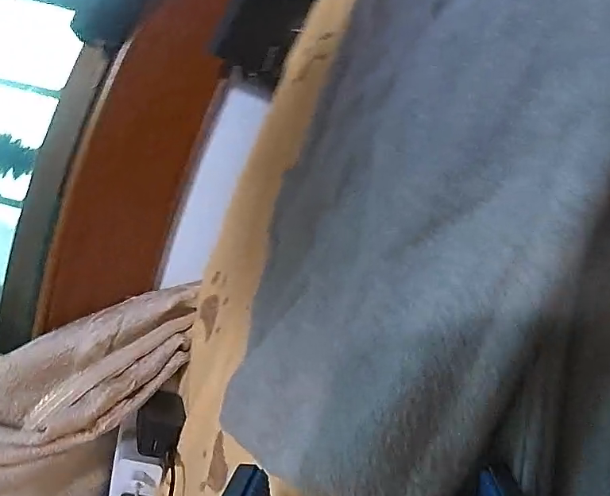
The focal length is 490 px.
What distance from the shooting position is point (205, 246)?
493 mm

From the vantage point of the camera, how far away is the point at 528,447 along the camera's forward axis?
3.72 inches

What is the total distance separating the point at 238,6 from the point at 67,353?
1.173 feet

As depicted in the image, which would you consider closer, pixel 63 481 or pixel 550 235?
pixel 550 235

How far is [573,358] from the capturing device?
9.9cm

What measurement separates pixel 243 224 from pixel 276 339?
203 millimetres

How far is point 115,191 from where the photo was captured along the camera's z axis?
0.45 meters

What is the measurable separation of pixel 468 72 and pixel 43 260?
0.44 m

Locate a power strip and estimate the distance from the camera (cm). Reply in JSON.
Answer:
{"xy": [132, 488], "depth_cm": 42.4}

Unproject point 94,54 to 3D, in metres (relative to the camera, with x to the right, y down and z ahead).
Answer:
(-0.244, -0.230, 0.496)

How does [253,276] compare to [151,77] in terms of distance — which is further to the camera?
[151,77]

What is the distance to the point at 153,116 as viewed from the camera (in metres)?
0.45

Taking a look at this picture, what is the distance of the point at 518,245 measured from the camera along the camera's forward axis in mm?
108

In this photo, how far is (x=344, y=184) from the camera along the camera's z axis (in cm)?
23.5

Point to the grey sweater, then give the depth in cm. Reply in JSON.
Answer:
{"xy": [445, 186], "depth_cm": 15.0}

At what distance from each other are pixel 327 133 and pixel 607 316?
213mm

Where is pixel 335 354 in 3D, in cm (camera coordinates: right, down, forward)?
(1.0, 3.7, 16.7)

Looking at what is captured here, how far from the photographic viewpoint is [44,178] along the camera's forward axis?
50.3 centimetres

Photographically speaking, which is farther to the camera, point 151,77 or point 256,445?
point 151,77
